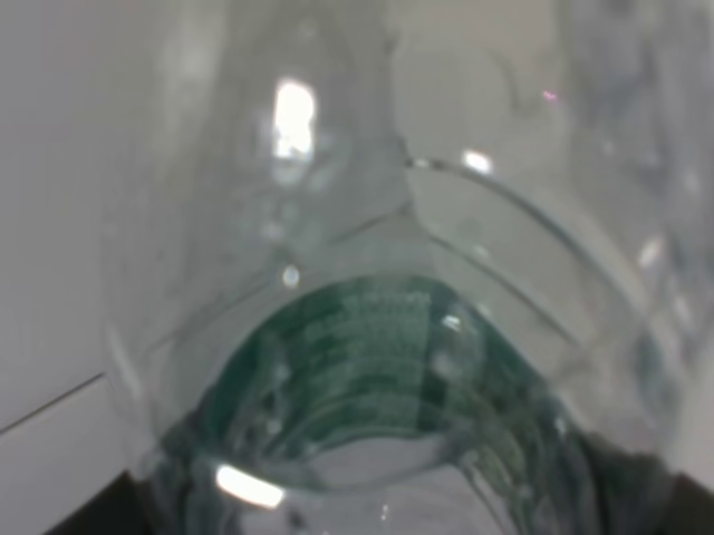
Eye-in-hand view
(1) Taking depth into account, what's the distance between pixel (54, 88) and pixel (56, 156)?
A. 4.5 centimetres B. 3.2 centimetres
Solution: B. 3.2 centimetres
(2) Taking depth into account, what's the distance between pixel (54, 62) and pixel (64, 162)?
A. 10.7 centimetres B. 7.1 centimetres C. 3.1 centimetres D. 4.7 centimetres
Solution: D. 4.7 centimetres
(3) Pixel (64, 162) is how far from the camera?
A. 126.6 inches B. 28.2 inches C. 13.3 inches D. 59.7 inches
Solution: C. 13.3 inches
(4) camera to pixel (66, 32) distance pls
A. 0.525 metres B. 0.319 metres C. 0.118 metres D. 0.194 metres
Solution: B. 0.319 metres
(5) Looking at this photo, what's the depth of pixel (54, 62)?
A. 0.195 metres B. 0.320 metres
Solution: B. 0.320 metres
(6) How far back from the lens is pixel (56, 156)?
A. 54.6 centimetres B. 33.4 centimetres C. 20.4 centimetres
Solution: B. 33.4 centimetres
